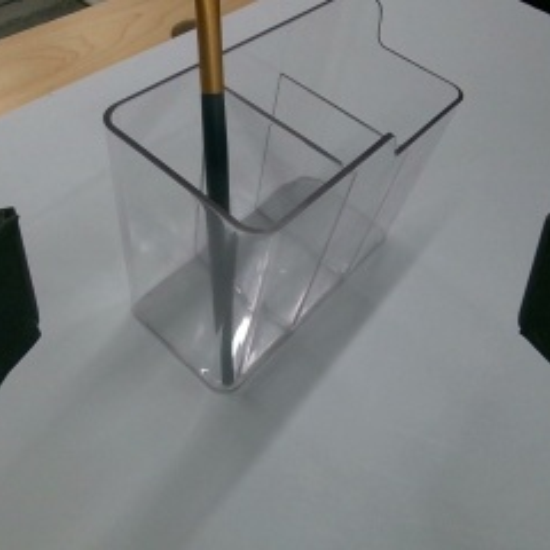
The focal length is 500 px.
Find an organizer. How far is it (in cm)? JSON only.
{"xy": [262, 257], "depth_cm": 12.6}
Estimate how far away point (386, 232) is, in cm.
25.0
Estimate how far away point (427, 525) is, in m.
0.180
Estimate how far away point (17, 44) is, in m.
0.355
